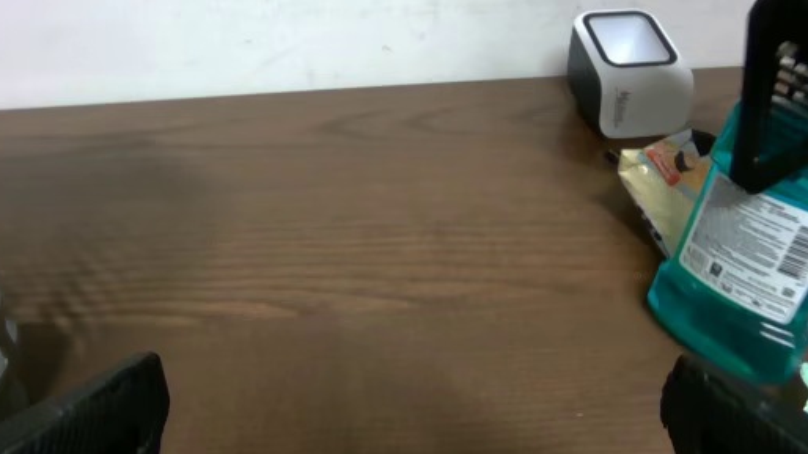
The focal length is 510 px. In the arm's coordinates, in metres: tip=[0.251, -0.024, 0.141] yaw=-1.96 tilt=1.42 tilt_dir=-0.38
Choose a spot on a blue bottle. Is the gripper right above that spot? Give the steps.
Blue bottle: pixel (741, 281)
Where the gripper would land: below the image
Offset right in the image ≈ 0.162 m
Offset up in the image ≈ 0.126 m
Image right, in the arm's axes = (cos(yaw), sin(yaw)) = (cos(-1.96), sin(-1.96)) = (-0.379, -0.925)
Image up, in the arm's axes = (-sin(yaw), cos(yaw)) = (0.925, -0.379)
Move = offset right * image right + offset up * image up = 0.162 * (-0.379, -0.925) + 0.126 * (0.925, -0.379) = (0.055, -0.198) m
New position = tip + move = (0.251, -0.024) + (0.055, -0.198) = (0.306, -0.222) m
Length of the move = sqrt(0.055^2 + (-0.198)^2) = 0.205 m
Lined up (within 0.02 m)? 0.205 >= 0.02, so no
